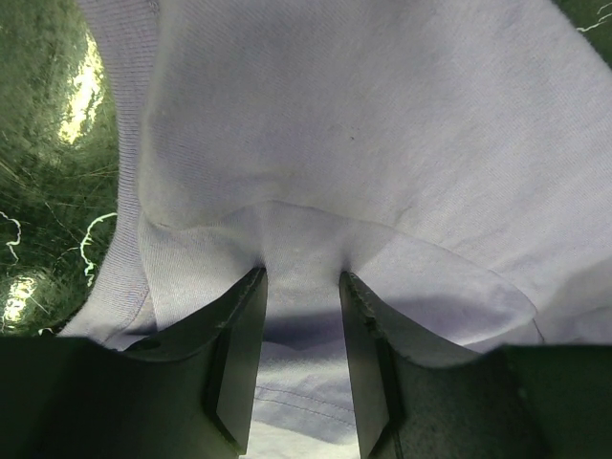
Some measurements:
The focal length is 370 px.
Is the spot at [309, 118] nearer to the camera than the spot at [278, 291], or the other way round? The spot at [309, 118].
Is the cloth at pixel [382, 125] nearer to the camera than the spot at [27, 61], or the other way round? The spot at [27, 61].
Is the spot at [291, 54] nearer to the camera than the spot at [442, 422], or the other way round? The spot at [442, 422].
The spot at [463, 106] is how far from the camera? 12 cm.
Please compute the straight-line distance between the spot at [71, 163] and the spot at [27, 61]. 3 cm.
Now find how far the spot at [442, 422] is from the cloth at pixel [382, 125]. 9 cm.
